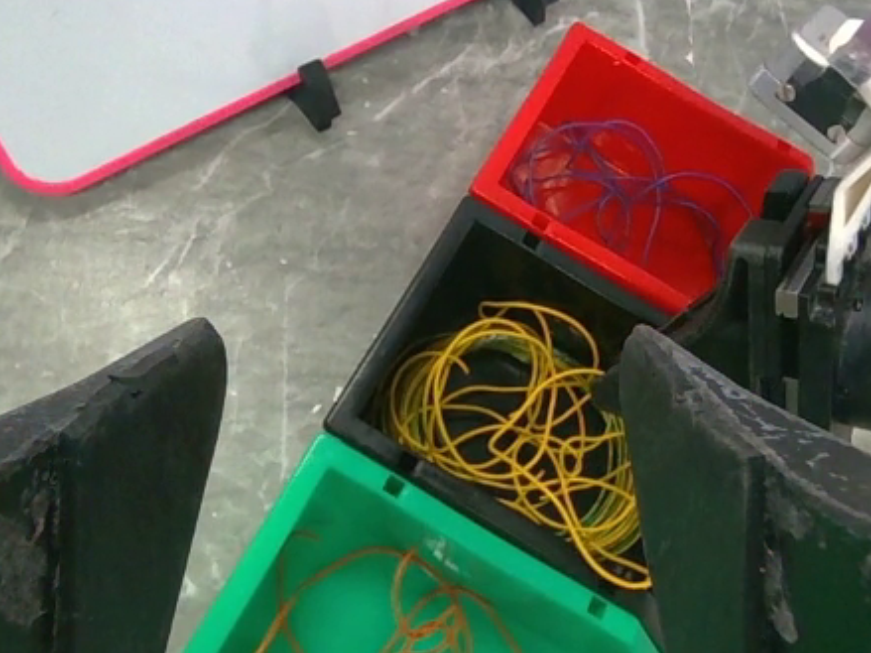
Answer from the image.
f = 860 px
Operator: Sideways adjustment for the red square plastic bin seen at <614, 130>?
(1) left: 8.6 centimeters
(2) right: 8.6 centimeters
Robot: (2) right: 8.6 centimeters
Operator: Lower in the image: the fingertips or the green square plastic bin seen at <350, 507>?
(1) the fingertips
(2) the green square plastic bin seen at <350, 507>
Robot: (2) the green square plastic bin seen at <350, 507>
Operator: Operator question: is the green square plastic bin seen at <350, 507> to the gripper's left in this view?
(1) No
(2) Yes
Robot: (2) Yes
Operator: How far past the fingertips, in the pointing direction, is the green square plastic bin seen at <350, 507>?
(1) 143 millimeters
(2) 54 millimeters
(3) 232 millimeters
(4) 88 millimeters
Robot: (2) 54 millimeters
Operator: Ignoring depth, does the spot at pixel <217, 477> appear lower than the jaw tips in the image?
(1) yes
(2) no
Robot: (1) yes
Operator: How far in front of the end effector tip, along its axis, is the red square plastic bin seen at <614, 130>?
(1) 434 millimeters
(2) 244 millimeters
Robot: (2) 244 millimeters
